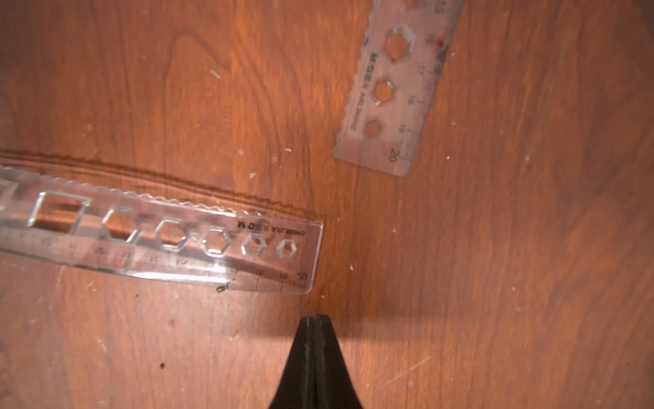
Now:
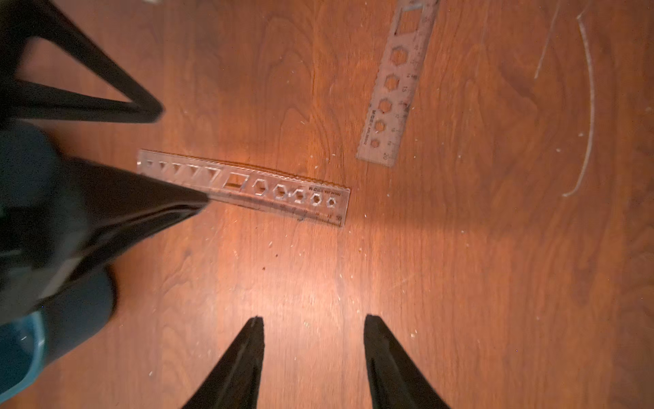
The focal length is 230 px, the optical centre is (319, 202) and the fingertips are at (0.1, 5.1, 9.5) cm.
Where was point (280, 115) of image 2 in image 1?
[161, 53]
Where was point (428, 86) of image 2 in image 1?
[487, 4]
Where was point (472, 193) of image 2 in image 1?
[539, 224]
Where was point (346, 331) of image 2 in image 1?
out of view
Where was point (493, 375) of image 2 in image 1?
out of view
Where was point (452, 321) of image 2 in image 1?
out of view
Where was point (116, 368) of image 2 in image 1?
out of view
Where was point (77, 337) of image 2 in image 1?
out of view
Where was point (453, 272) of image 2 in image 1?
[490, 350]
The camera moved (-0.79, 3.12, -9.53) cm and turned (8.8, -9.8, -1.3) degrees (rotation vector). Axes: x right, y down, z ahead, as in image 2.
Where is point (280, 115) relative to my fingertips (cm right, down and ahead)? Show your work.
Match in image 1: (161, 53)
Lens distortion: small
Corrected for the turn = (161, 53) rotated by (-8.8, 9.8, 1.3) degrees = (225, 107)
Shift in x = 225 - 280 = -55 px
Pixels from centre = 225 - 319 = -94 px
Depth = (focal length * move right - pixels from centre * move ahead) / shift = (230 * (-0.79) - (-94) * (-9.53)) / (-55) = (-181.7 - 895.82) / (-55) = -1077.52 / (-55) = 19.6 cm
Right of the camera ~ -3.3 cm
Down from the camera ~ -7.0 cm
Offset = (right, down, depth) - fingertips = (-3.3, -7.0, 19.6) - (0.1, 5.1, 9.5) = (-3.4, -12.1, 10.1) cm
Between the fingers? no
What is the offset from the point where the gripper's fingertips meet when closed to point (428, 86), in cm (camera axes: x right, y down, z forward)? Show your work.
Match in image 1: (487, 4)
Lens distortion: small
Corrected for the turn = (487, 4) rotated by (-8.8, 9.8, 1.3) degrees = (535, 40)
Shift in x = 535 - 428 = 107 px
Pixels from centre = 535 - 319 = 216 px
Depth = (focal length * move right - pixels from centre * move ahead) / shift = (230 * (-0.79) - 216 * (-9.53)) / 107 = (-181.7 - (-2058.48)) / 107 = 1876.78 / 107 = 17.5 cm
Right of the camera ~ 8.4 cm
Down from the camera ~ -8.3 cm
Offset = (right, down, depth) - fingertips = (8.4, -8.3, 17.5) - (0.1, 5.1, 9.5) = (8.3, -13.4, 8.0) cm
Between the fingers? no
